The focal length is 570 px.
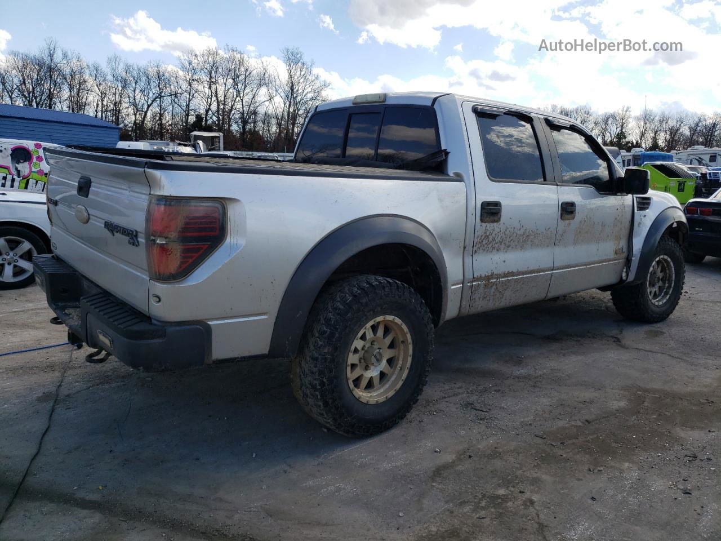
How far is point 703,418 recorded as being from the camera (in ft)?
11.7

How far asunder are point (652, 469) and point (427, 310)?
4.72 ft

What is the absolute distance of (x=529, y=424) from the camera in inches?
136

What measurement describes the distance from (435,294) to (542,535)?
156 centimetres

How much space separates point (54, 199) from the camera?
12.0 ft

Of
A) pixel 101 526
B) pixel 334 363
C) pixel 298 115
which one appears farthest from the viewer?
pixel 298 115

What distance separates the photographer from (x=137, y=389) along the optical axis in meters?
3.81

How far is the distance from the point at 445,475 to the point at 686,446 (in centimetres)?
146

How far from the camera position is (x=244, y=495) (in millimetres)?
2664

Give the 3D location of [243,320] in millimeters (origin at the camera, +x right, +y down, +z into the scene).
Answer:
(-554, 236, 2678)

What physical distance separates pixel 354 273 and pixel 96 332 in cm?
141

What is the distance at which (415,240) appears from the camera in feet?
10.7

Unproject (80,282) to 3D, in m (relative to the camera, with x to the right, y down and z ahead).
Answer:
(-1.61, 0.07, 3.26)

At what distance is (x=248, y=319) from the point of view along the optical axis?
2688 millimetres

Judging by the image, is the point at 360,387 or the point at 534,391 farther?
the point at 534,391

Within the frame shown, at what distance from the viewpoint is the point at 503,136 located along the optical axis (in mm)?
4027

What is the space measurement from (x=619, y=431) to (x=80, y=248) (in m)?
3.34

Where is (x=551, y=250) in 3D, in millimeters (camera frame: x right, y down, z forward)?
(1459, -153, 4312)

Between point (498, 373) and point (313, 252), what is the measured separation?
2.16 meters

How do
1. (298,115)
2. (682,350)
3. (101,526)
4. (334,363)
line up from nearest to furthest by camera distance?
(101,526) → (334,363) → (682,350) → (298,115)

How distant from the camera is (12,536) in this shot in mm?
2314

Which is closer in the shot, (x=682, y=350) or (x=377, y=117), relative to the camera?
(x=377, y=117)

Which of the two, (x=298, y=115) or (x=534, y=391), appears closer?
(x=534, y=391)
